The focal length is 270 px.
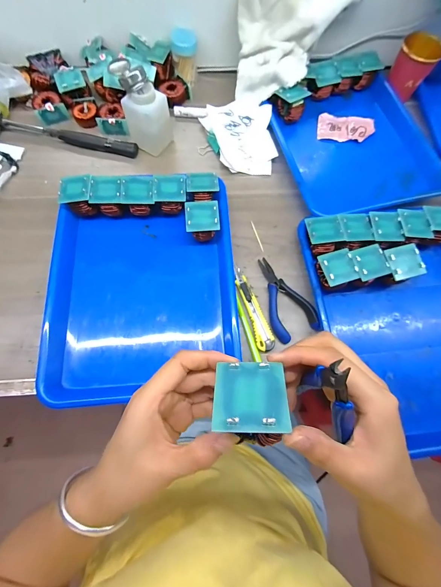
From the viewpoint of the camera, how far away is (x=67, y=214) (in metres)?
0.405

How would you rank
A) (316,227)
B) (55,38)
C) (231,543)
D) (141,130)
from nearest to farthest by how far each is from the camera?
(231,543) < (316,227) < (141,130) < (55,38)

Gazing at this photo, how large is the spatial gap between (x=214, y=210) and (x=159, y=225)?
100mm

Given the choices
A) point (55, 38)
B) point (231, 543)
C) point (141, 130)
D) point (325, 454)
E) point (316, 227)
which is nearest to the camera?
point (325, 454)

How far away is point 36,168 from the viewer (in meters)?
0.462

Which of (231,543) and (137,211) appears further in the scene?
(137,211)

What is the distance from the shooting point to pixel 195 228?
38.0cm

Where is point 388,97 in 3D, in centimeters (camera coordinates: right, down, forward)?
(32.2, -37.6, 51.8)

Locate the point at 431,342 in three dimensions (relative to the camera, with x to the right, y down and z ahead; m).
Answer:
(0.298, 0.070, 0.382)

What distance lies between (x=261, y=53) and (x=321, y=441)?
0.583 metres

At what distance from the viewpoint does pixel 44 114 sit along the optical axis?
0.474 meters

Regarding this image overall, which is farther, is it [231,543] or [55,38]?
[55,38]

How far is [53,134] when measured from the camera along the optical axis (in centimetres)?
47.2

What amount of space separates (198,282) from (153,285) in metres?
0.066

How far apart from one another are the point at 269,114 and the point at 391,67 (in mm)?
266

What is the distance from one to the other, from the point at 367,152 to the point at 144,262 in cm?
44.2

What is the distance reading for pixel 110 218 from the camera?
42.9cm

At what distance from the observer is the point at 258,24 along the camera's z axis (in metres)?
0.453

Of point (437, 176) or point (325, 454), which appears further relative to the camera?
point (437, 176)

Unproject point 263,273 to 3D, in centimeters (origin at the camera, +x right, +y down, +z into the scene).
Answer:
(6.4, -3.1, 40.7)

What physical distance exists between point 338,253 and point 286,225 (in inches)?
3.90

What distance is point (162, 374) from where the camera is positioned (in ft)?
0.611

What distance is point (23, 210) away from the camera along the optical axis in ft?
1.425
